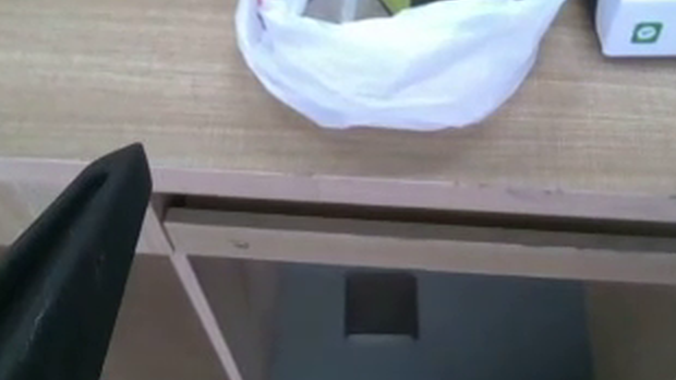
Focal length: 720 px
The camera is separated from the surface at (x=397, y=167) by 428 millimetres.
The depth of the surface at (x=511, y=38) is 382 millimetres.
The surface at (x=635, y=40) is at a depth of 459 millimetres.
